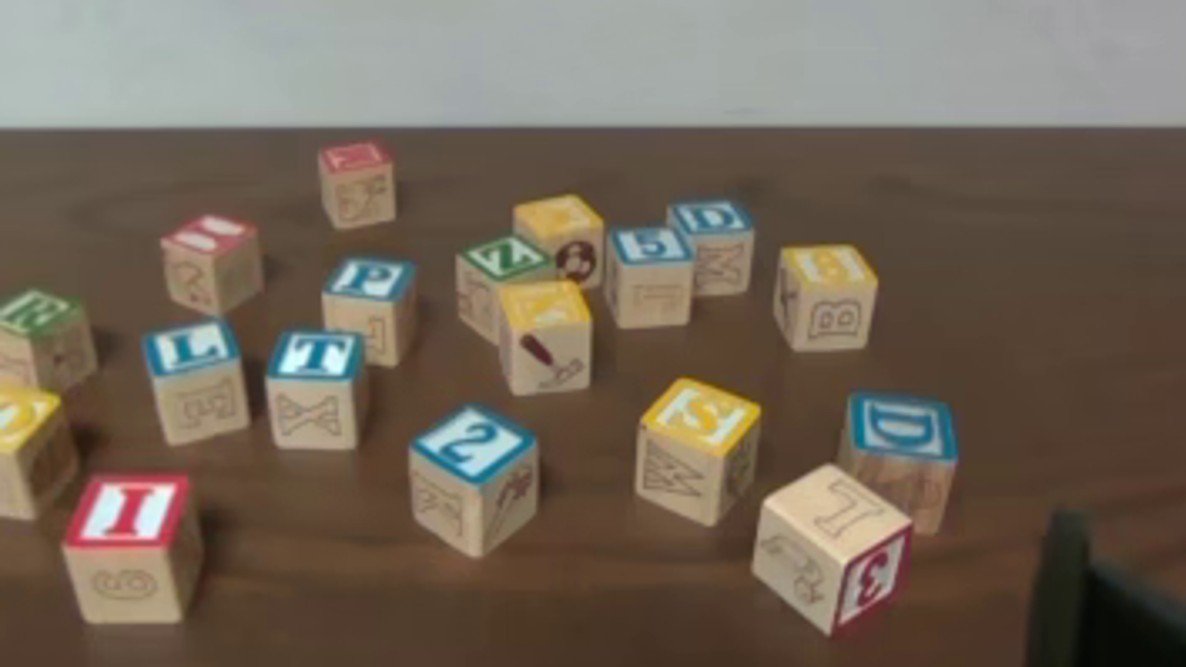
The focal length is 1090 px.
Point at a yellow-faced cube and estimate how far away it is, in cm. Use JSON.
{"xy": [695, 467], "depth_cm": 34.0}
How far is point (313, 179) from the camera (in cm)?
57.1
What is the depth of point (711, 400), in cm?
35.2
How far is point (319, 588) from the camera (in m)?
0.328
